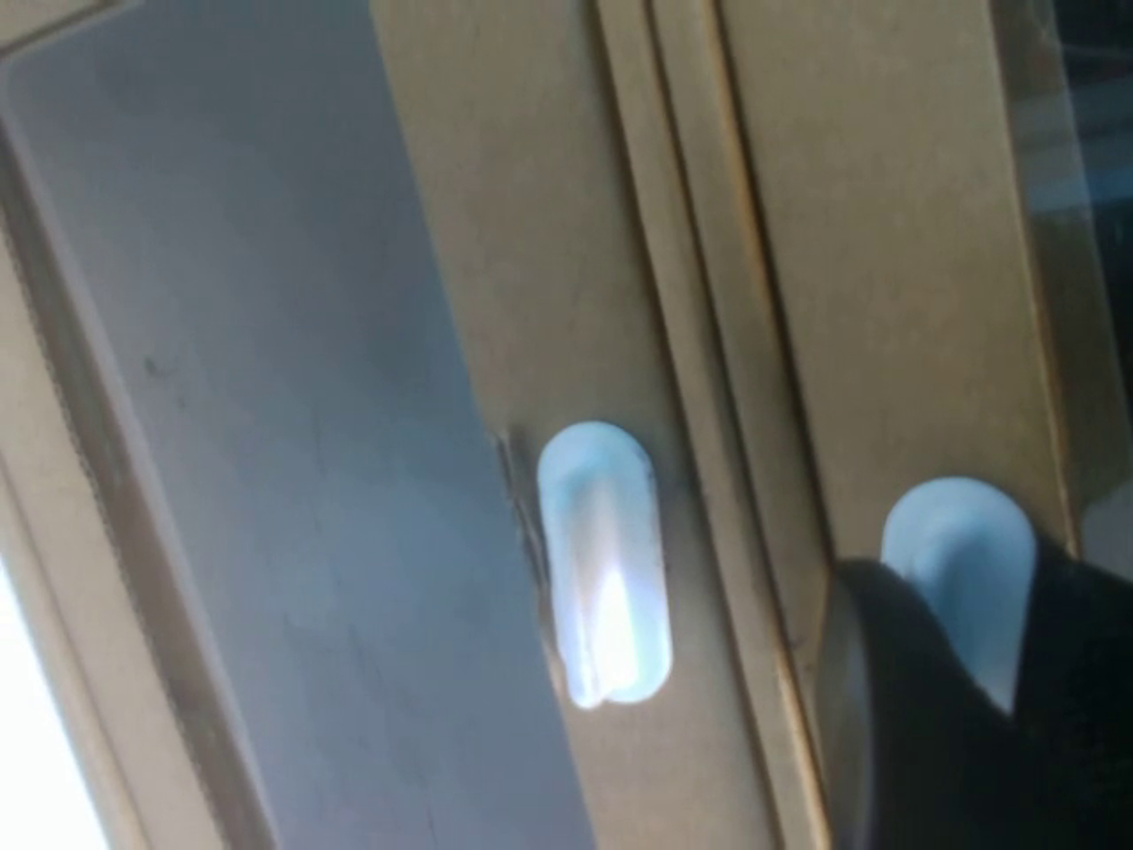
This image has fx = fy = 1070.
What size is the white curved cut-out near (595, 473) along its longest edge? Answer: about 3.7 cm
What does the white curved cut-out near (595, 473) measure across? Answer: about 1.5 cm
